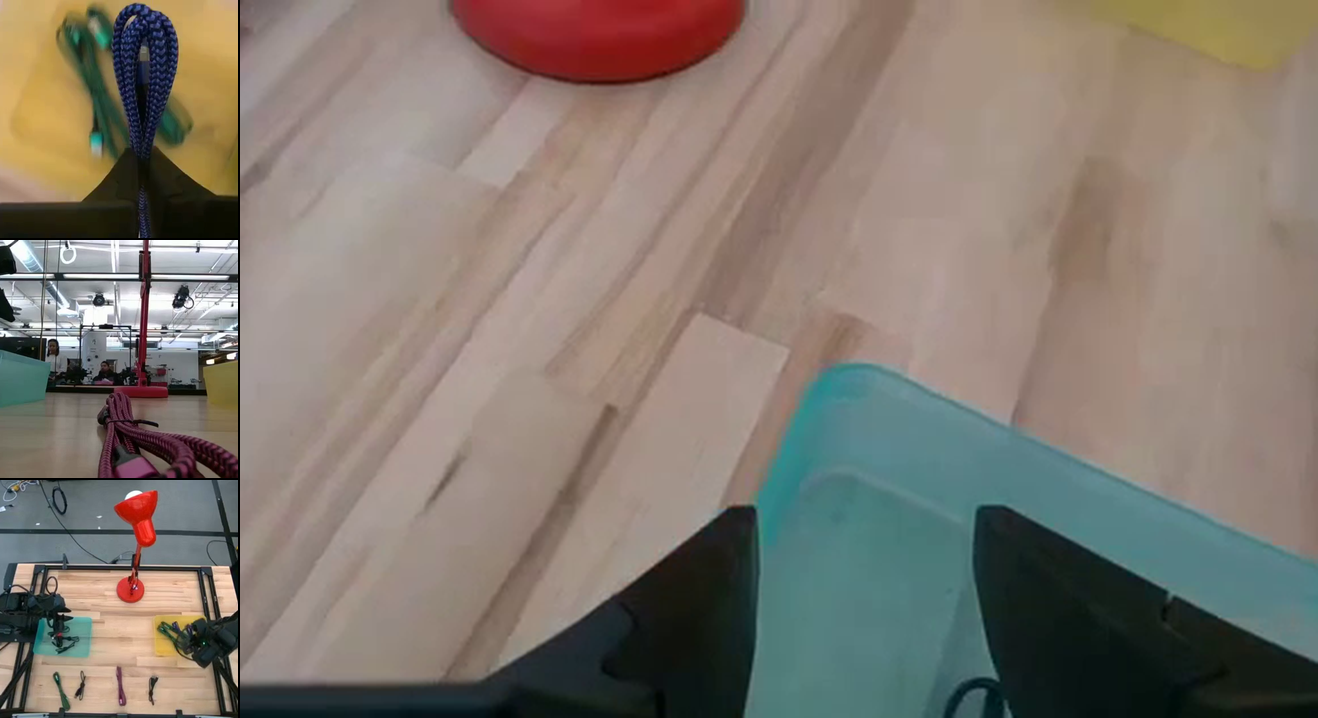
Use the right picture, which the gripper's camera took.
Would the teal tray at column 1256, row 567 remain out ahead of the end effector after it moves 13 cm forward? no
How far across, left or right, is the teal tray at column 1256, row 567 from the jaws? 5.1 in right
